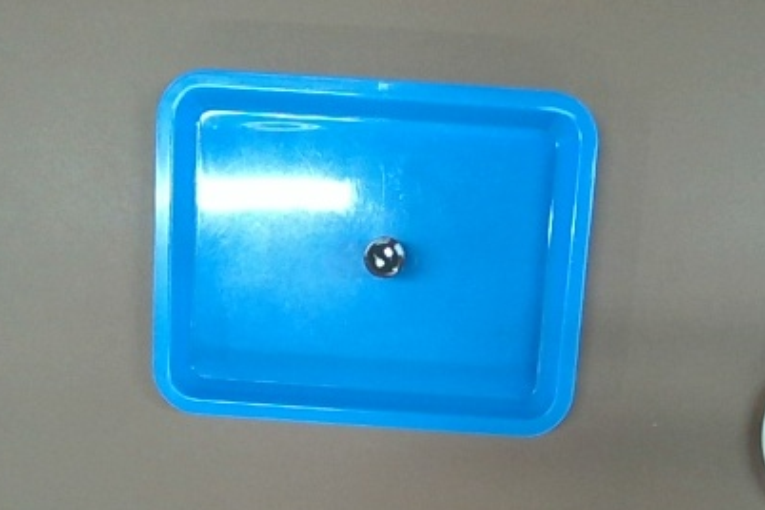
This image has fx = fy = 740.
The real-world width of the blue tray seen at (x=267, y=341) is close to 33.5 cm.
